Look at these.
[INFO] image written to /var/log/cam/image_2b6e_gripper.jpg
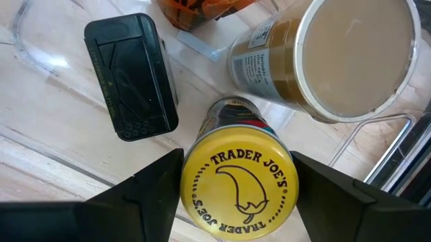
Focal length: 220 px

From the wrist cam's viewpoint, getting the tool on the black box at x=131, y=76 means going up.
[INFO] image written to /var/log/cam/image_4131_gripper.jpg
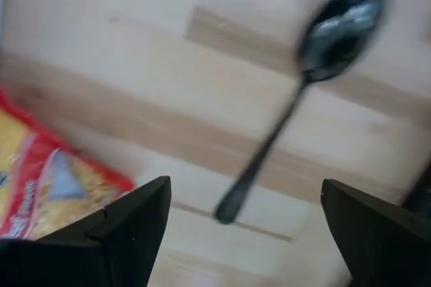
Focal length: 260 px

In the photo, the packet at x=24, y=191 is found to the left of the gripper.
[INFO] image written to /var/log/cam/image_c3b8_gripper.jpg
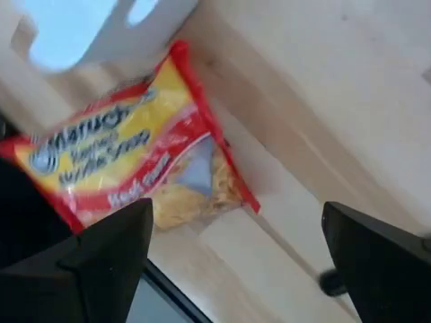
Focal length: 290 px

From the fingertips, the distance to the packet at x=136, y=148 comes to 9.1 centimeters.
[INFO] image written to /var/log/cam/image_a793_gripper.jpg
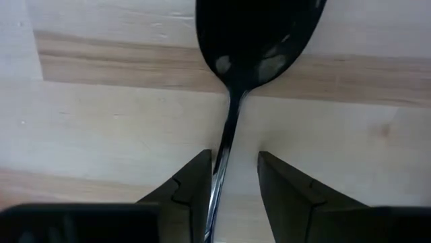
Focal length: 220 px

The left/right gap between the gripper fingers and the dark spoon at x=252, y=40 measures 0.4 centimeters right.
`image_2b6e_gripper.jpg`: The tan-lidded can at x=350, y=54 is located 6.7 centimeters from the end effector's fingertips.
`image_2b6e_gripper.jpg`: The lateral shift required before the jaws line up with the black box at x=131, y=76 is 5.0 centimeters left.
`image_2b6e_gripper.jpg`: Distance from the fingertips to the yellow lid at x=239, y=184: 2.5 centimeters.
